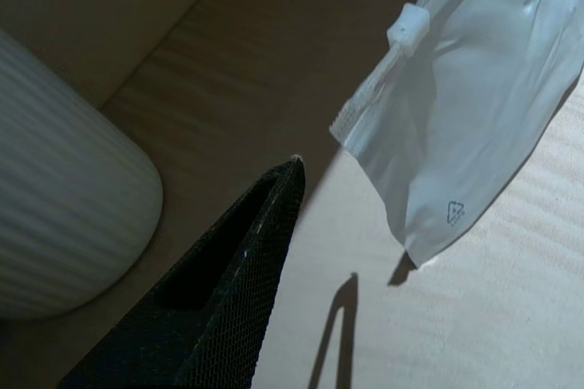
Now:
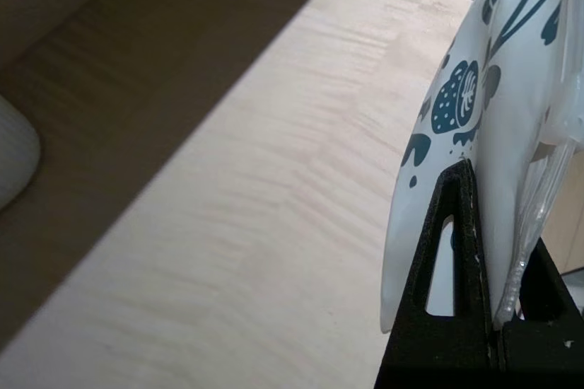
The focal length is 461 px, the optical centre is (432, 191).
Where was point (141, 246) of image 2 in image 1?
[308, 308]
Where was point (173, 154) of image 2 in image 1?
[325, 175]
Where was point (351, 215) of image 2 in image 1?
out of view
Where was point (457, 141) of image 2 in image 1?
out of view
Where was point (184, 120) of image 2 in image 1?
[330, 129]
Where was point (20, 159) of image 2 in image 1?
[142, 203]
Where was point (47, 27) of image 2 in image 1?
[151, 40]
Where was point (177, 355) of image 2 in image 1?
out of view
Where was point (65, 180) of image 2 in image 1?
[195, 224]
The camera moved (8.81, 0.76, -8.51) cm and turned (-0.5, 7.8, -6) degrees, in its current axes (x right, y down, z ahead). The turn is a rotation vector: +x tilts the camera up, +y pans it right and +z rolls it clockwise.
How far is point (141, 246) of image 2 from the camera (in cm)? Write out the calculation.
In image 1: (308, 308)
Lens distortion: small
With the camera's turn undone = (308, 308) rotated by (0.5, -7.8, 6) degrees = (226, 292)
Parallax in x = 226 - 141 = 85 px
Pixels from centre = 226 - 432 = -206 px
Depth = (focal length · move right - pixels from centre · move ahead) / parallax = (461 · 8.81 - (-206) · (-8.51)) / 85 = (4061.41 - 1753.06) / 85 = 2308.35 / 85 = 27.2 cm
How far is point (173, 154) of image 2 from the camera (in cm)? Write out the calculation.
In image 1: (325, 175)
Lens distortion: small
With the camera's turn undone = (325, 175) rotated by (0.5, -7.8, 6) degrees = (259, 155)
Parallax in x = 259 - 173 = 86 px
Pixels from centre = 259 - 432 = -173 px
Depth = (focal length · move right - pixels from centre · move ahead) / parallax = (461 · 8.81 - (-173) · (-8.51)) / 86 = (4061.41 - 1472.23) / 86 = 2589.18 / 86 = 30.1 cm
